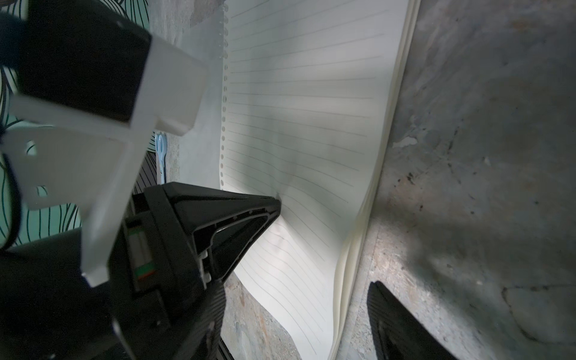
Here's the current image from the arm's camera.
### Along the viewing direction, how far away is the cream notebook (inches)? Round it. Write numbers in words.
Five inches

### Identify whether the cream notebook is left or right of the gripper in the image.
Right

